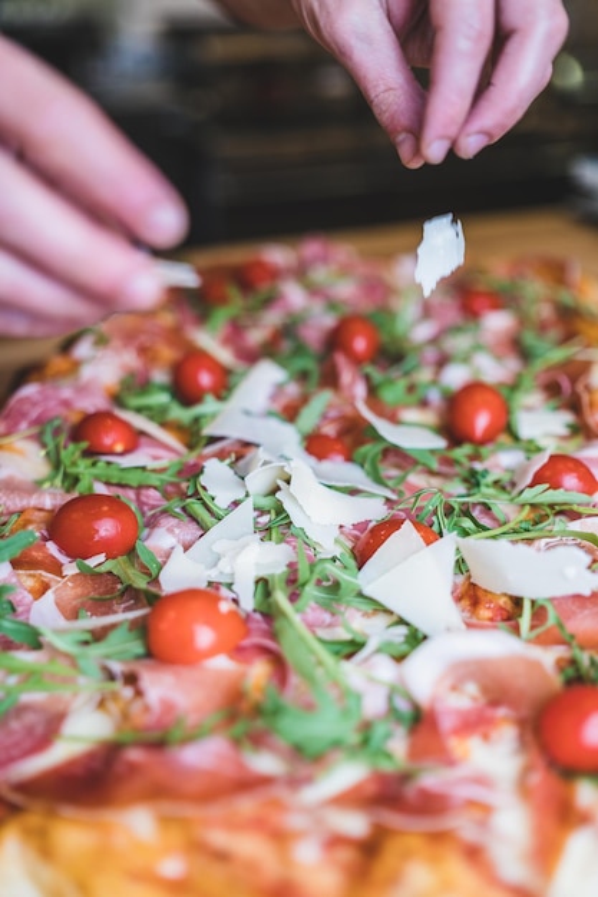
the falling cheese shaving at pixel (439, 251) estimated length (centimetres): 2.9
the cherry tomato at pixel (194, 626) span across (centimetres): 2.2
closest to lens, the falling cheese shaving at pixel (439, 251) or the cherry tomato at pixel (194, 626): cherry tomato
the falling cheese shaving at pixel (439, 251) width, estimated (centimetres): 1.6
